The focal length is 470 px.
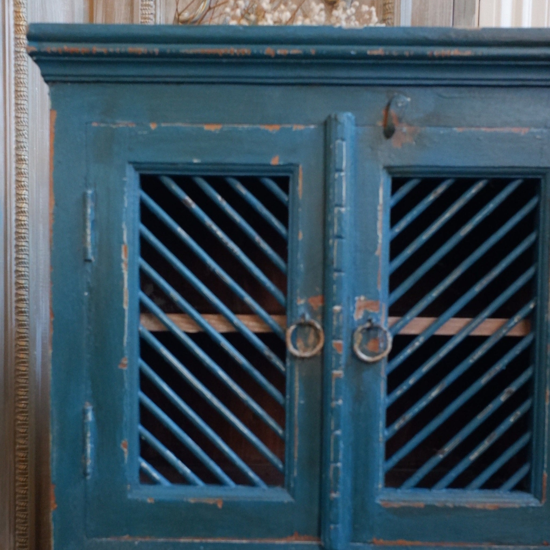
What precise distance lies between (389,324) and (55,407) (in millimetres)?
552

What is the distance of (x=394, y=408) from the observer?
1.03 m

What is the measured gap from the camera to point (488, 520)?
738mm

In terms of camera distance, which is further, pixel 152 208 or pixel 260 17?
pixel 260 17

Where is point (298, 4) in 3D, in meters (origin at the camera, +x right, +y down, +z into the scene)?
(0.06, -0.67, 1.15)

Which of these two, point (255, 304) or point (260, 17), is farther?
point (260, 17)

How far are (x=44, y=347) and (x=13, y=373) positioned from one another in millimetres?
88

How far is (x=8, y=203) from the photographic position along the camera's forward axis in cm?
111

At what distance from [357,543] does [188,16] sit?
1187 mm

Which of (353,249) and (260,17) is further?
(260,17)

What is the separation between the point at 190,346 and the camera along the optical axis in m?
0.76

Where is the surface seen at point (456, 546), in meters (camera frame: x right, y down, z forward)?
(0.29, 0.43, 0.74)

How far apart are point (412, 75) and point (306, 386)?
0.51 metres

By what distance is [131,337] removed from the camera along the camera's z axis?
745mm

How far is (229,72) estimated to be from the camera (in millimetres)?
722

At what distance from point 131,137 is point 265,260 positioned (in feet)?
1.34

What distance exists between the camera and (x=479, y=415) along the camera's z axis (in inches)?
29.9

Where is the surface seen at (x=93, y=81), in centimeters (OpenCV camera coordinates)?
(-28, -30, 73)

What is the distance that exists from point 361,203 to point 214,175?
237 mm

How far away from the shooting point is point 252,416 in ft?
3.35

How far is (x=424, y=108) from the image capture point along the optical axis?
0.73 metres
